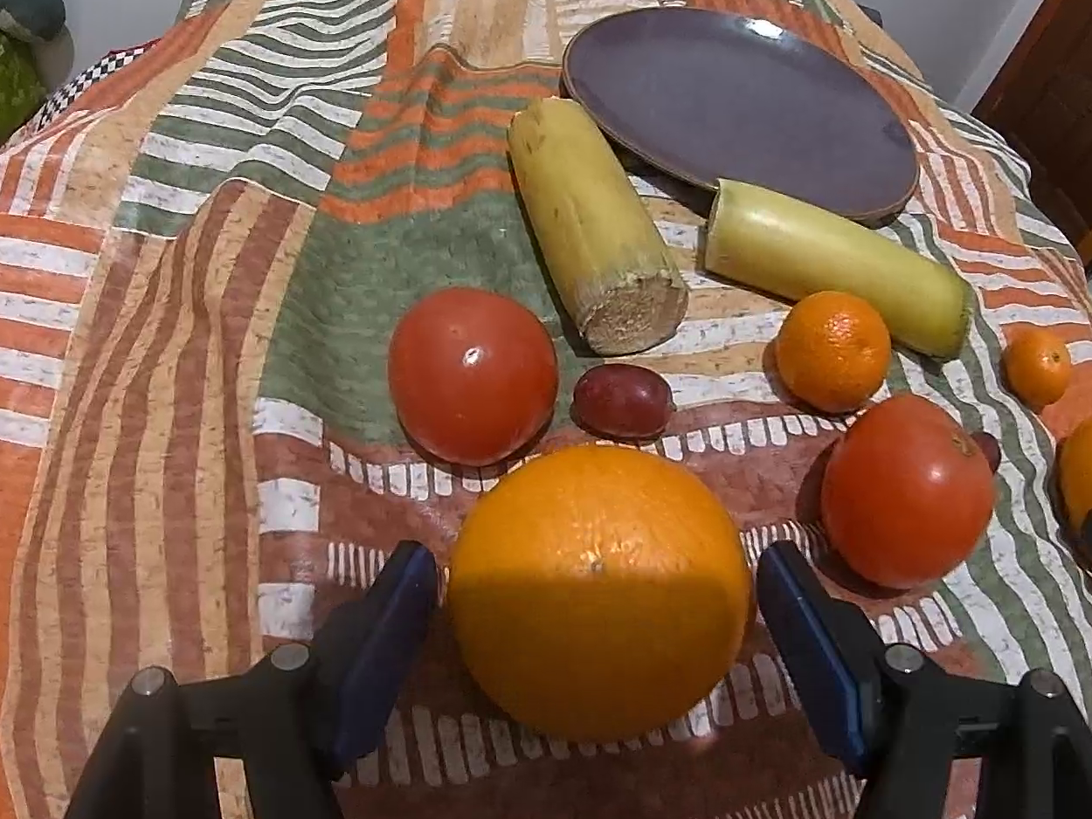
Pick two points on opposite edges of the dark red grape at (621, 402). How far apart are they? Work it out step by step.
Actual size ≈ 2.7 cm
Opposite edges: (573, 394), (673, 412)
Size in pixels = sqrt((673 - 573)^2 + (412 - 394)^2) = 102 px
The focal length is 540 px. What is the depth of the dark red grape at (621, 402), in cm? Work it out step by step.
Distance from the camera = focal length * actual size / size in pixels = 540 * 2.7 / 102 = 14.3 cm
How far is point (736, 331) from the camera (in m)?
0.17
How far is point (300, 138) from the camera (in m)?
0.18
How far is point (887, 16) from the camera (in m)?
1.21
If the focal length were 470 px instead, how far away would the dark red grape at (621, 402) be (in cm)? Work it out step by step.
Distance from the camera = focal length * actual size / size in pixels = 470 * 2.7 / 102 = 12.4 cm
